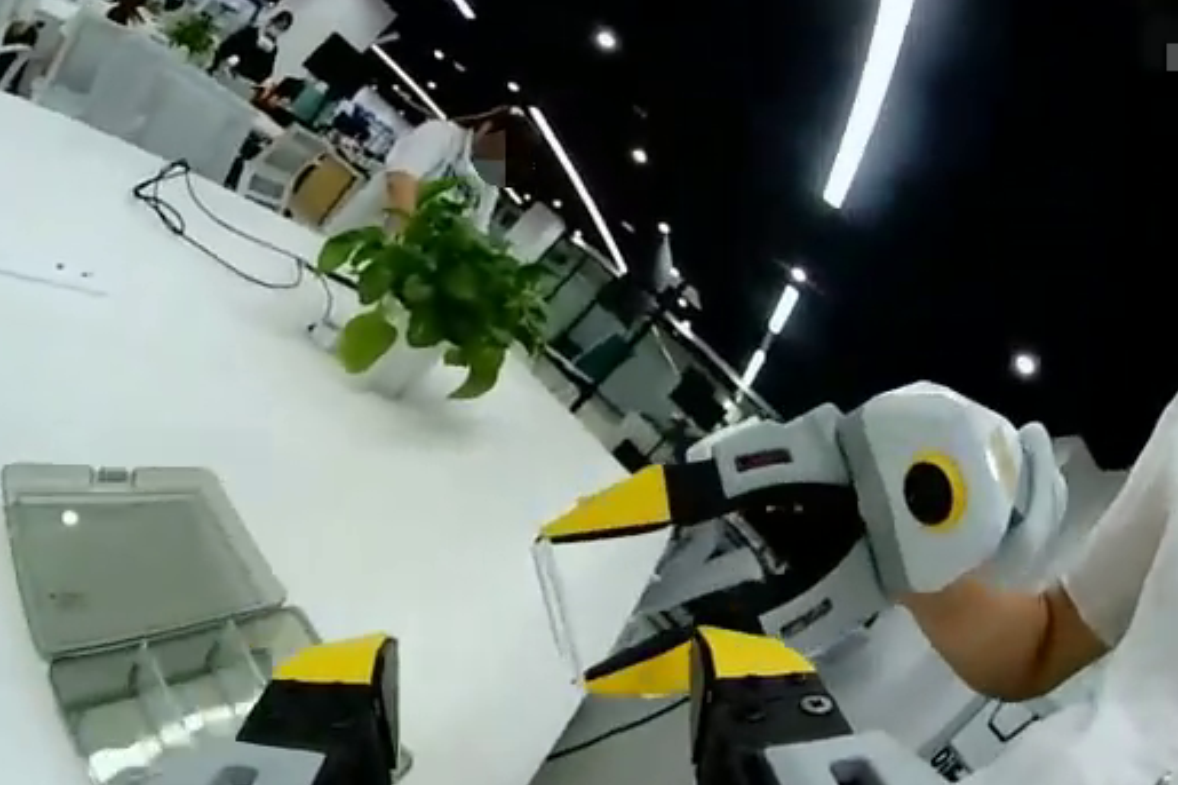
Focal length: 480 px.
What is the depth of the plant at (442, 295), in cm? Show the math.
Physical span ~ 27.4 cm
Edges: (337, 354), (512, 258)
Apparent span = sqrt((512 - 337)**2 + (354 - 258)**2) = 200 px
Depth = focal length * physical span / apparent span = 480 * 27.4 / 200 = 65.8 cm
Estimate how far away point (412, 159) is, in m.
1.341
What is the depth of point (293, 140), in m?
2.114
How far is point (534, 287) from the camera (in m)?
0.673
